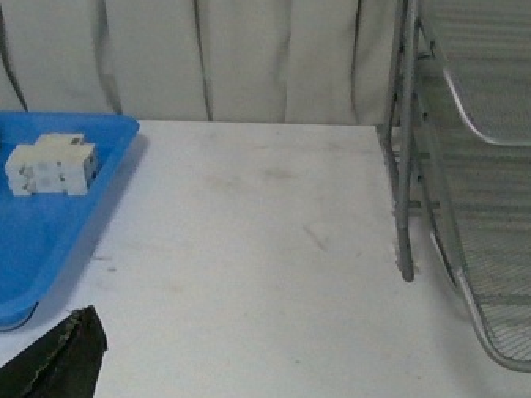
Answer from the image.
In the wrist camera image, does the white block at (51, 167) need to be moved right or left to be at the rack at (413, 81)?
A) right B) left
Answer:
A
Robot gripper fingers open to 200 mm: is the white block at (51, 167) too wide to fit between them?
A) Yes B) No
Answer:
B
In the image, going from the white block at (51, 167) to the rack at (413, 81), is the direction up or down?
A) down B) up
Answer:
B
